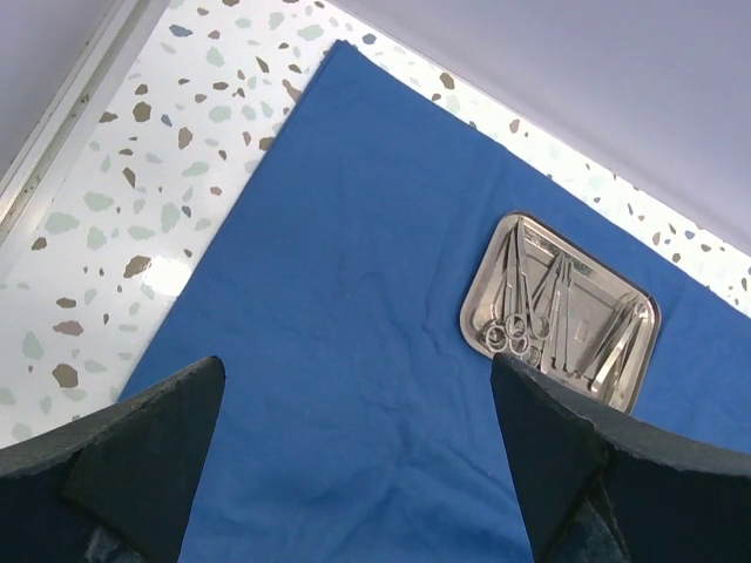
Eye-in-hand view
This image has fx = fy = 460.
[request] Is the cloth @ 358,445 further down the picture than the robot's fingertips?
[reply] yes
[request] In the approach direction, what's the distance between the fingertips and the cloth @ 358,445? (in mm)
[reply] approx. 90 millimetres
